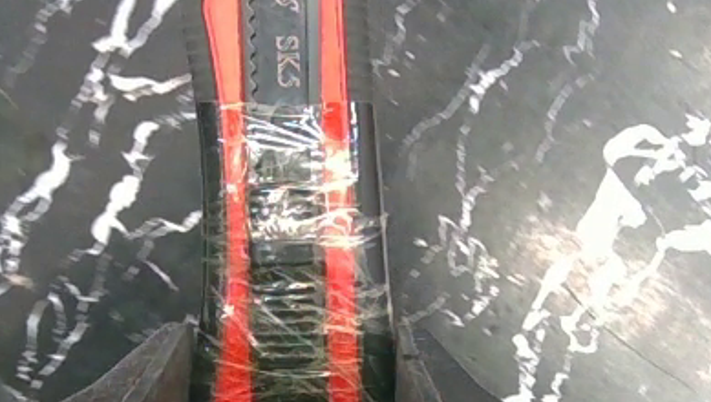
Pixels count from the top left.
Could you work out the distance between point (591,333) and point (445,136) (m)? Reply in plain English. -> Point (591,333) and point (445,136) sit about 0.087 m from each other.
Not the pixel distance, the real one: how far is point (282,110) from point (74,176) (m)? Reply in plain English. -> Between point (282,110) and point (74,176), the distance is 0.213 m.
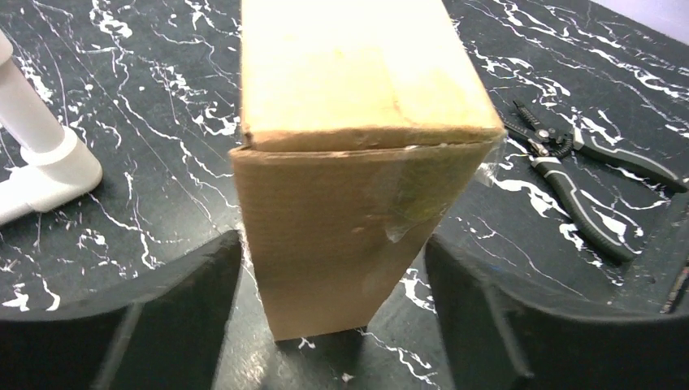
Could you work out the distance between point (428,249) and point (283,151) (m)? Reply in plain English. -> Point (428,249) and point (283,151) sit about 0.091 m from each other.
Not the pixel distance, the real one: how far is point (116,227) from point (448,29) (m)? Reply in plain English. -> Between point (116,227) and point (448,29), the distance is 0.260 m.
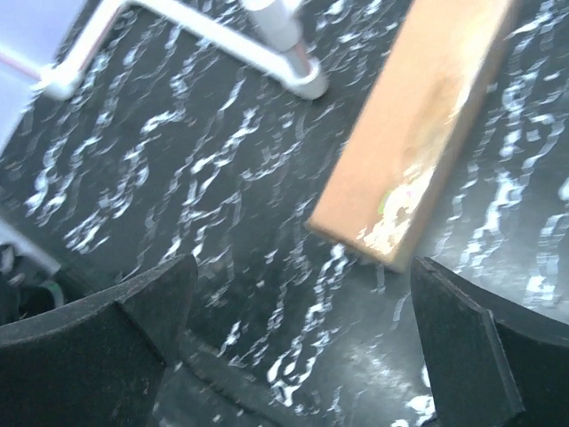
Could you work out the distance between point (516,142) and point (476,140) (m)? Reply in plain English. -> Point (516,142) and point (476,140) sit about 0.039 m from each other.
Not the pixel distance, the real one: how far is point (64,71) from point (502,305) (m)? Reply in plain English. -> Between point (64,71) and point (502,305), the distance is 0.677 m.
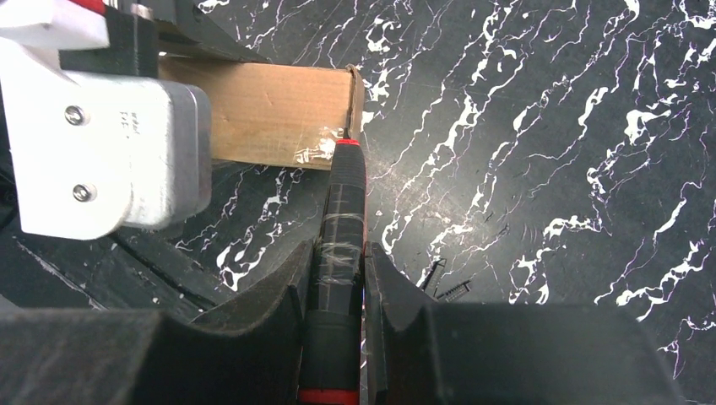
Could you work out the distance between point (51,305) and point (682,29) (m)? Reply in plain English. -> Point (51,305) and point (682,29) sit about 0.773 m from each other.
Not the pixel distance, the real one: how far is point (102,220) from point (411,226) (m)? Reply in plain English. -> Between point (102,220) and point (411,226), the distance is 0.332 m.
